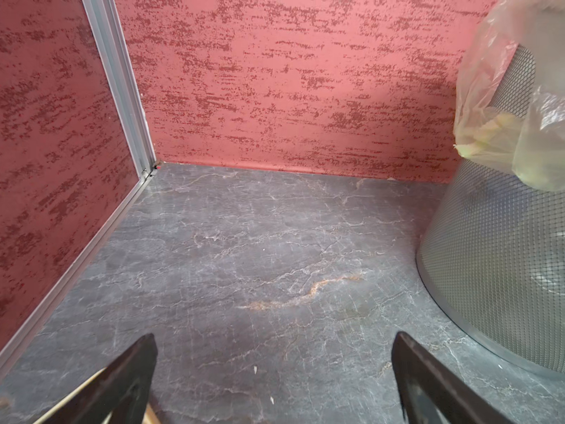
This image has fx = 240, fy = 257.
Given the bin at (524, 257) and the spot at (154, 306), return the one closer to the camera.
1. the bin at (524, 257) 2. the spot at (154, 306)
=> 1. the bin at (524, 257)
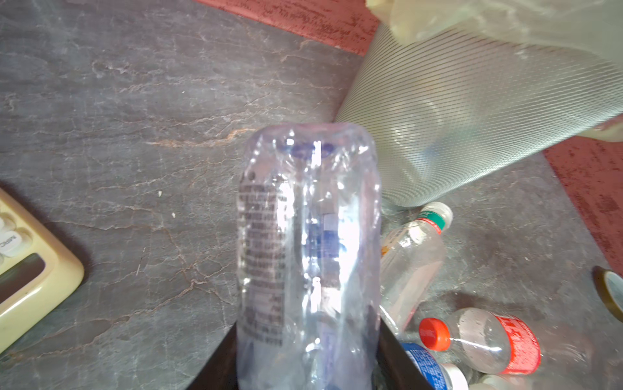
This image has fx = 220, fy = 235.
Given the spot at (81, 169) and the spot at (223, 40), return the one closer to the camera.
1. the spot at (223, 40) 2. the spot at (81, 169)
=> 2. the spot at (81, 169)
